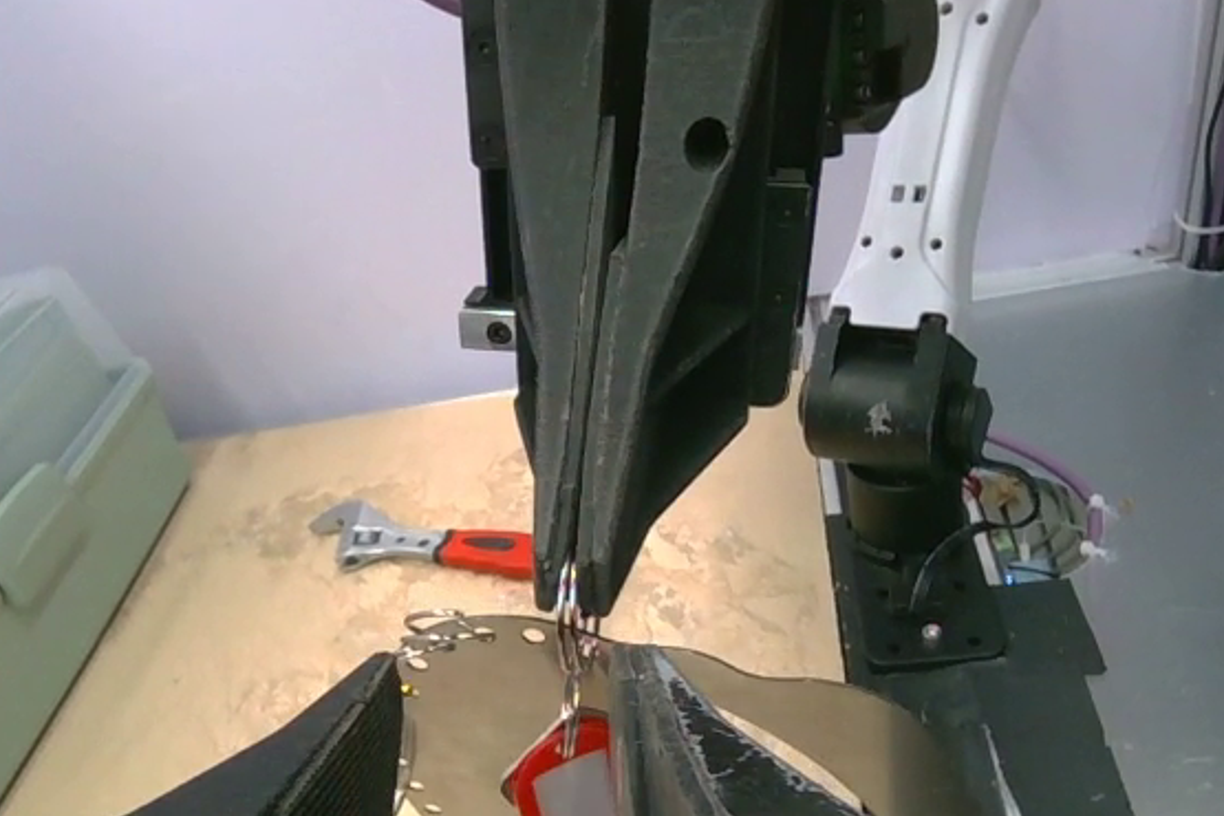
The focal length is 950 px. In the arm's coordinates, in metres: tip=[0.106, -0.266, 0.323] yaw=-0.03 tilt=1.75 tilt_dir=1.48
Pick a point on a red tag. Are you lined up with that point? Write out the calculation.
Red tag: at (556, 786)
Going straight down, the gripper lands at: (550, 737)
Error right in the picture ≈ 0.000 m
Error up in the picture ≈ -0.005 m
Picture right, in the arm's axes = (cos(yaw), sin(yaw)) = (cos(-0.03), sin(-0.03)) = (1.000, -0.030)
Picture up, in the arm's axes = (-sin(yaw), cos(yaw)) = (0.030, 1.000)
Move = error right · picture right + error up · picture up = 0.000 · (1.000, -0.030) + (-0.005) · (0.030, 1.000) = (0.000, -0.005) m
Target = tip + move = (0.106, -0.266) + (0.000, -0.005) = (0.106, -0.271) m
Distance to move = √(0.000² + (-0.005)²) = 0.005 m
Lined up (within 0.02 m)? 0.005 < 0.02, so yes
